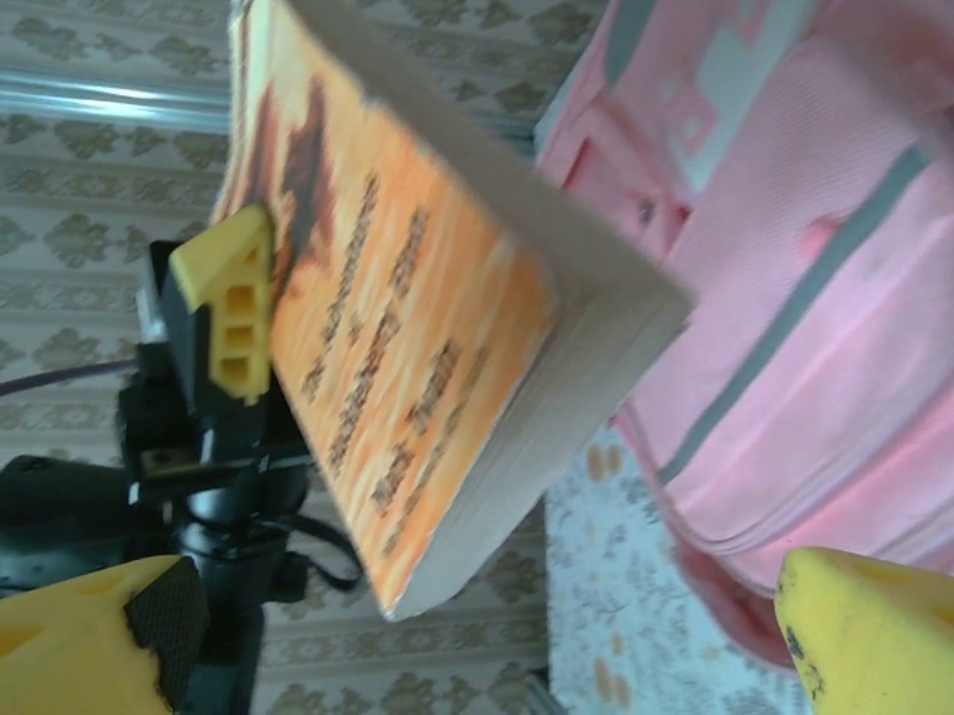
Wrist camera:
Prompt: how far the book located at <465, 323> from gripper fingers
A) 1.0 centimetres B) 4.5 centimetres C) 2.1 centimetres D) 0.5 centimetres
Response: B

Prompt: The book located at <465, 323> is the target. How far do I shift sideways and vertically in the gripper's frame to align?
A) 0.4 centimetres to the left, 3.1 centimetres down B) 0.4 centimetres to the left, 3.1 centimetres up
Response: B

